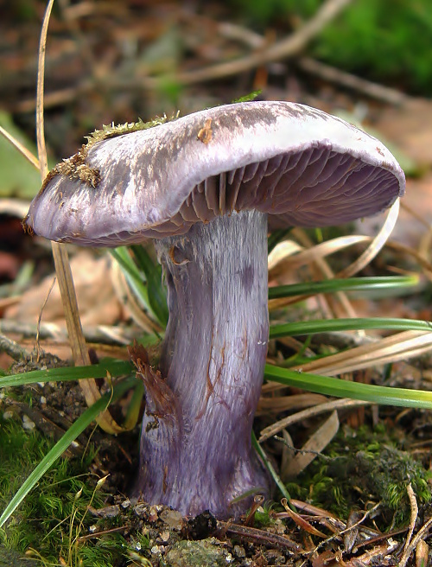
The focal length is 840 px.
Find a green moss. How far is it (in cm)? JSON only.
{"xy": [124, 129], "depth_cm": 16.6}
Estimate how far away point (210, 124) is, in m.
0.144
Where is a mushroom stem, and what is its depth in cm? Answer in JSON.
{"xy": [207, 369], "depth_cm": 17.3}
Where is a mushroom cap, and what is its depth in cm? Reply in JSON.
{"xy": [217, 176], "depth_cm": 15.2}
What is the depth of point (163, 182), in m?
0.143
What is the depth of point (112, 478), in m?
0.178
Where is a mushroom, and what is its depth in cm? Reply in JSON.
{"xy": [212, 264], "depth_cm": 17.1}
